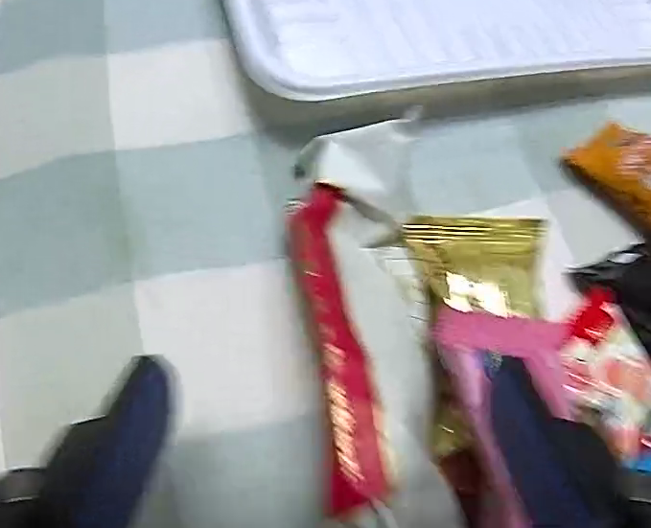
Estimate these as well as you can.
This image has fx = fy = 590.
Tell me how far it is between the white tray seen at (270,63) and the pink packet seen at (491,494).
A: 0.293 m B: 0.154 m
B
Give the range difference of the white tray seen at (270,63) relative to the pink packet seen at (491,494).
A: 0.059 m B: 0.118 m
A
Checking: how far is the spot at pixel (422,286) from my camera right now?
A: 0.728 m B: 0.368 m C: 0.186 m D: 0.094 m
C
In this photo, does the thin red stick packet seen at (337,351) lie less than 0.1 m from the point the shot was taken from?
A: No B: Yes
A
From the camera's point of view, is the spot at pixel (447,212) or the spot at pixel (599,499) farther away?
A: the spot at pixel (599,499) B: the spot at pixel (447,212)
B
Compared with the spot at pixel (49,255), is the spot at pixel (37,34) farther from the camera?
A: No B: Yes
B
How far away does the spot at pixel (94,230) sit from the point where this was shot?
A: 0.113 m B: 0.197 m
B
What distance separates the spot at pixel (141,153) from the camera?
A: 0.117 m B: 0.212 m
B
